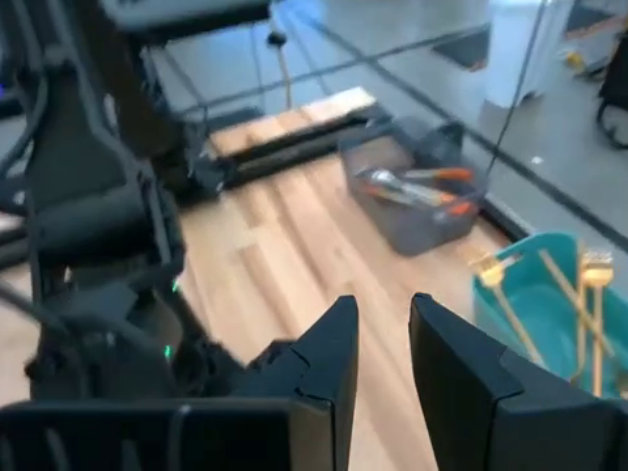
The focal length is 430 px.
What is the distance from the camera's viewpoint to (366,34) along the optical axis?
328.0 centimetres

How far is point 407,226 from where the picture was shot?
0.54 m

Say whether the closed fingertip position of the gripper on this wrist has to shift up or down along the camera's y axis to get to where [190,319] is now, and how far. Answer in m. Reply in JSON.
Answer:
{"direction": "down", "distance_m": 0.038}

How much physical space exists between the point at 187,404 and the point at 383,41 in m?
3.49

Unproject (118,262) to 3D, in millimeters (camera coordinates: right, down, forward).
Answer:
(-114, 16, 258)

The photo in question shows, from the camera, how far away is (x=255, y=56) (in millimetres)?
3121

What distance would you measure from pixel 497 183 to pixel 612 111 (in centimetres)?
86.2

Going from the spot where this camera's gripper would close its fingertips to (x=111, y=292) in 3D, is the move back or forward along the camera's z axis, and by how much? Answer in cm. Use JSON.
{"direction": "forward", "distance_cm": 11.8}

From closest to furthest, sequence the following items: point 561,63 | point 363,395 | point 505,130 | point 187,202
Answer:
1. point 363,395
2. point 187,202
3. point 505,130
4. point 561,63

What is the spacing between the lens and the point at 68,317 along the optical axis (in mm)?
198

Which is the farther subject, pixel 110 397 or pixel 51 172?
pixel 51 172

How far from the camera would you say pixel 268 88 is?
9.004 ft

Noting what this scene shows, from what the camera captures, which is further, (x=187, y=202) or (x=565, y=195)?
(x=565, y=195)

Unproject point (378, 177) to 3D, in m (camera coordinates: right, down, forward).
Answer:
(0.096, -0.085, 0.617)

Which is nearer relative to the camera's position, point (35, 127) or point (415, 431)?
point (35, 127)

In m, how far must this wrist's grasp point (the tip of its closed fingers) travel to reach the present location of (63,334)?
0.16

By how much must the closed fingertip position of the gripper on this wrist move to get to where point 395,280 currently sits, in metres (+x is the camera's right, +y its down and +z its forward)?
(0.083, 0.037, 0.413)

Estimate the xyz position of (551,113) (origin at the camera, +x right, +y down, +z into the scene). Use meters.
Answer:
(1.302, -0.670, 2.213)

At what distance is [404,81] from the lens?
8.723ft

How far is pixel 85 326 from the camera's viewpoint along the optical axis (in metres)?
0.20

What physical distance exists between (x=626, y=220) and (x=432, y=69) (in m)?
1.59

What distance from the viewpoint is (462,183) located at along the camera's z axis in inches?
21.83

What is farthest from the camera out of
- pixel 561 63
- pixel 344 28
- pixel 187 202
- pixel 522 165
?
pixel 344 28

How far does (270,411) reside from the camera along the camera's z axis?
35 mm

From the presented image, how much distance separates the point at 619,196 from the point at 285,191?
1717 mm

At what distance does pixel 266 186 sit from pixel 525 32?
192.9 cm

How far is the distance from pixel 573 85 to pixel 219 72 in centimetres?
228.9
